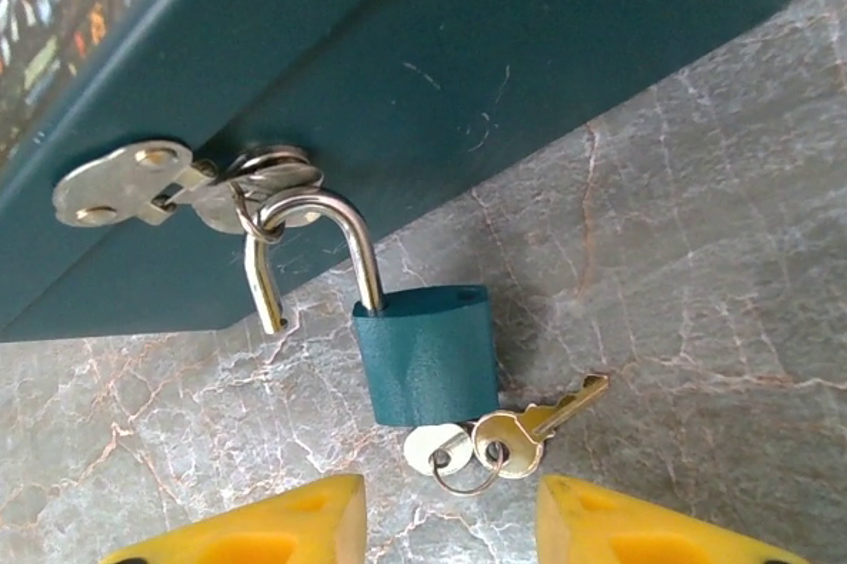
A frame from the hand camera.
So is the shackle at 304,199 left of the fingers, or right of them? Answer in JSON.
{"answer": "left"}
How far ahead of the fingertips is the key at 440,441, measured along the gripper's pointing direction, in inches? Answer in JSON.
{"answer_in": 0.7}
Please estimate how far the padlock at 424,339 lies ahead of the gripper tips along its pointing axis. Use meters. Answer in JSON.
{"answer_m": 0.013}
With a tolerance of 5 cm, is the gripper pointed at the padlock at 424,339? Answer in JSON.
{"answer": true}
